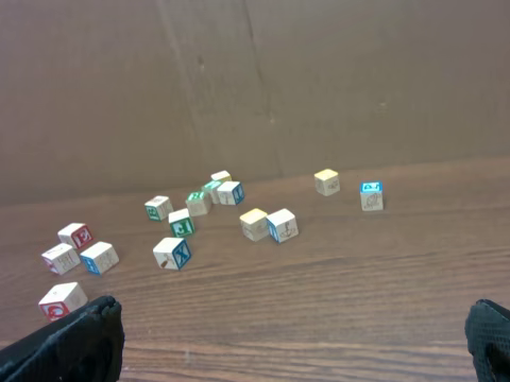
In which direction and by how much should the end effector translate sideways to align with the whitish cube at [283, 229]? Left 2.8 centimetres.
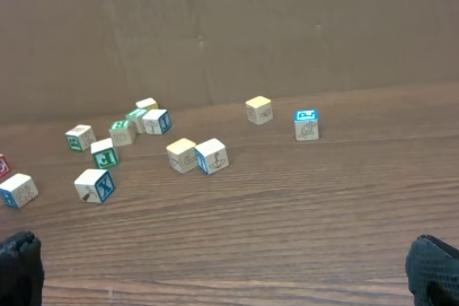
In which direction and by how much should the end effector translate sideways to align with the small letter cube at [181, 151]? Left 6.9 centimetres.
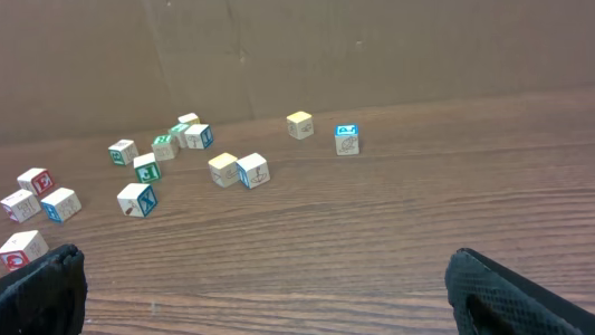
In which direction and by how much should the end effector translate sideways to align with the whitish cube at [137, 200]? Left 16.6 centimetres.
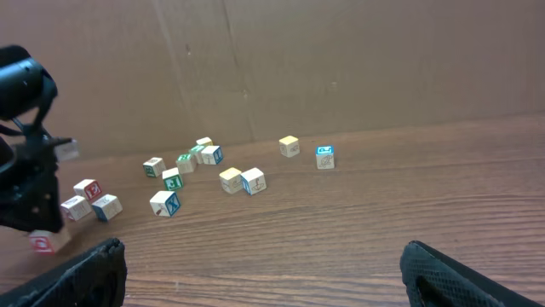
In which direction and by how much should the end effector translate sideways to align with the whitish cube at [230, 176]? Left 6.9 centimetres.
